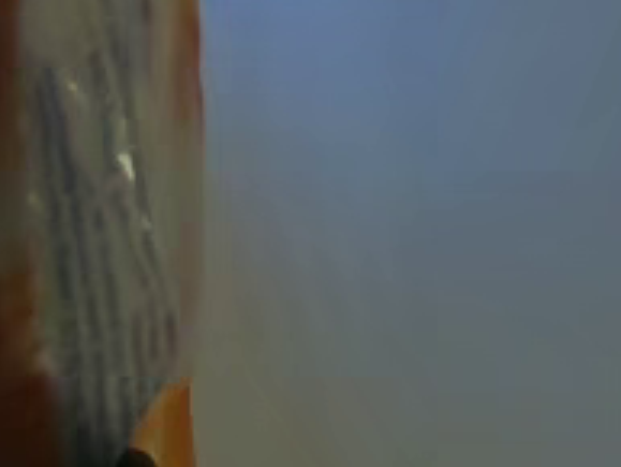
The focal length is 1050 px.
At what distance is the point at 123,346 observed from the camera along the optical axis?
0.086 metres

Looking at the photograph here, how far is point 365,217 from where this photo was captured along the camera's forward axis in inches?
8.60

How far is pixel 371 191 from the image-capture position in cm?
21.5

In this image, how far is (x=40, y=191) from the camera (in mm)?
77

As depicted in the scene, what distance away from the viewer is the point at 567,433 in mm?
244

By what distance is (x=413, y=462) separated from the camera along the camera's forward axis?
0.255 metres

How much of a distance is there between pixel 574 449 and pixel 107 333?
18.0 cm

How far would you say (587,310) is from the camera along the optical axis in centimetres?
22.6

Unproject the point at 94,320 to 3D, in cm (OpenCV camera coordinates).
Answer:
(-1.7, 0.7, 8.3)

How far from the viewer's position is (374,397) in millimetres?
246

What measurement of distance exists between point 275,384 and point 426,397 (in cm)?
3.2

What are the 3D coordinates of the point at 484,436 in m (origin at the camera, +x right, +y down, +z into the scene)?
(0.035, 0.043, 0.248)

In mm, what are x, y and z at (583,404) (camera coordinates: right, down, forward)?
(53, 34, 239)

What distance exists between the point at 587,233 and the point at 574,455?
0.057 meters

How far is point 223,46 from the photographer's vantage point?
0.653 feet
